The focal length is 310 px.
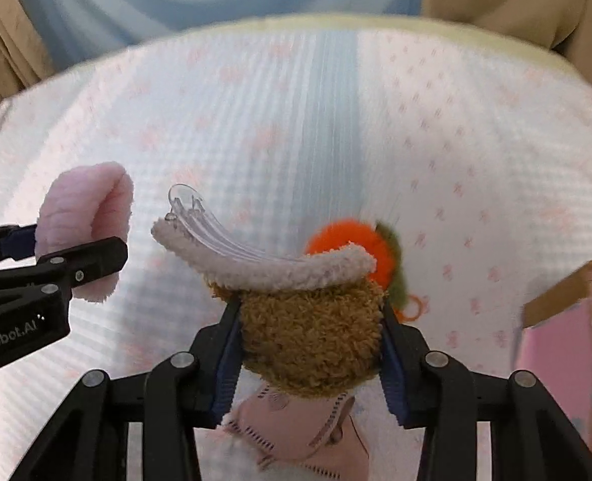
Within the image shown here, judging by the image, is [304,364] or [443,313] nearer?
[304,364]

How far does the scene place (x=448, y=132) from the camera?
316 mm

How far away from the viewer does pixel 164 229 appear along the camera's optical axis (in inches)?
5.80

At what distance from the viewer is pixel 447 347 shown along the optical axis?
0.737ft

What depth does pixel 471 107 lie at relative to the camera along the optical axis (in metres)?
0.330

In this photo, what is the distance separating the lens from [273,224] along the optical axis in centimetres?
29.2

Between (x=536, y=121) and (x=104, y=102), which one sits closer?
(x=536, y=121)

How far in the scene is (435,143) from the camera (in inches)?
12.26

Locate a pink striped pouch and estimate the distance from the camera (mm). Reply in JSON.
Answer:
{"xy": [310, 448], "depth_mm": 167}

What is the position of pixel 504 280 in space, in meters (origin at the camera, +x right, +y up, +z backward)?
(0.191, -0.041, -0.239)

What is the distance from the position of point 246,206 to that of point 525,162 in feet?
1.071

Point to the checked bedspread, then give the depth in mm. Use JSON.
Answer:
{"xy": [254, 119], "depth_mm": 356}

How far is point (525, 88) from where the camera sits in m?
0.340

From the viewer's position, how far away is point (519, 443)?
0.044m

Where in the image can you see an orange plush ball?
[345,240]

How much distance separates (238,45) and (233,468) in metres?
0.573

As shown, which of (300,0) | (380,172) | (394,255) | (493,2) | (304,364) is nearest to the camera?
(304,364)

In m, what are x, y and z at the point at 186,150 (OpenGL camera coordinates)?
(-0.134, 0.107, -0.350)

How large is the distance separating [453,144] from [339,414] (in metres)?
0.297

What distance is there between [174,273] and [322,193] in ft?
0.539
